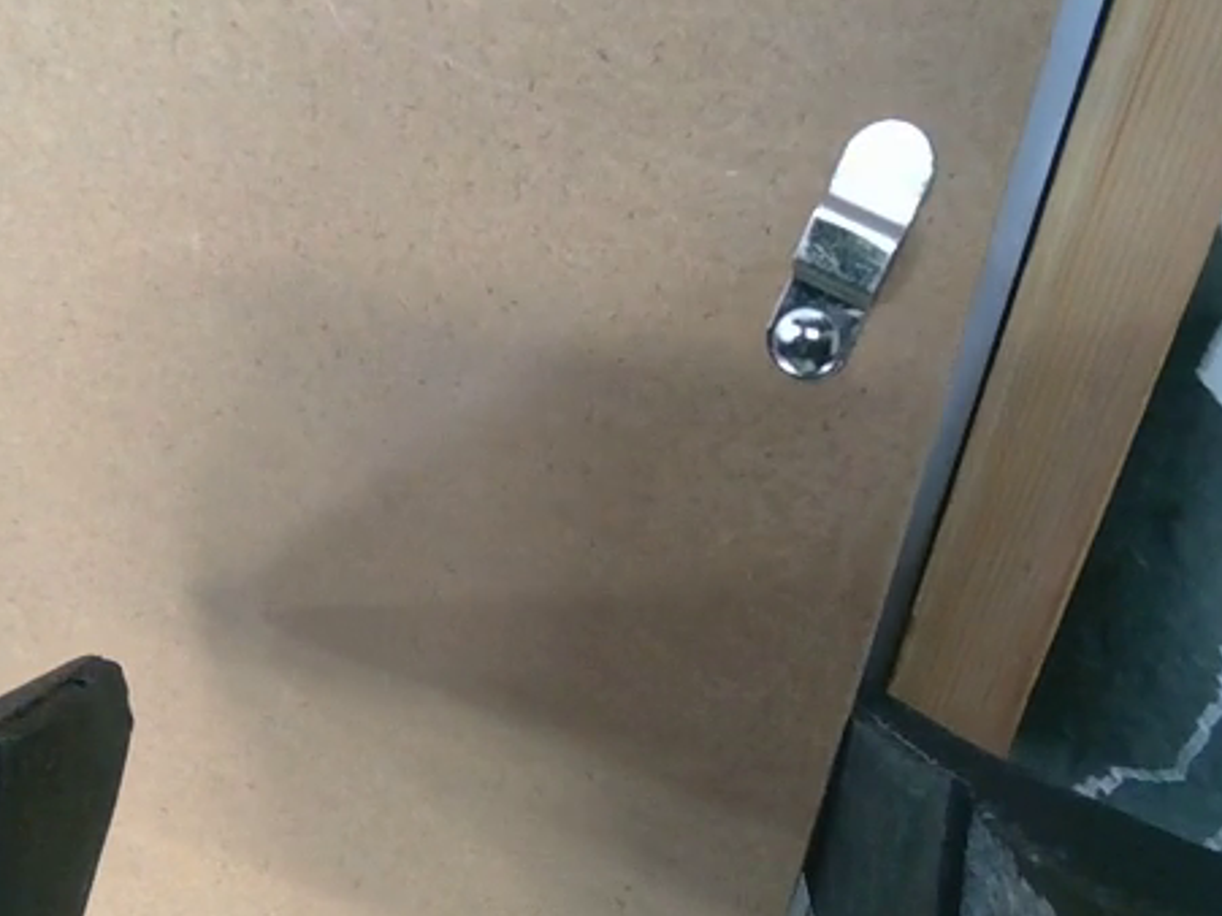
<question>Need depth of the small metal clip from the camera.</question>
<answer>11.1 cm.</answer>
<question>What length does the small metal clip have?</question>
<answer>Around 2.6 cm long.</answer>
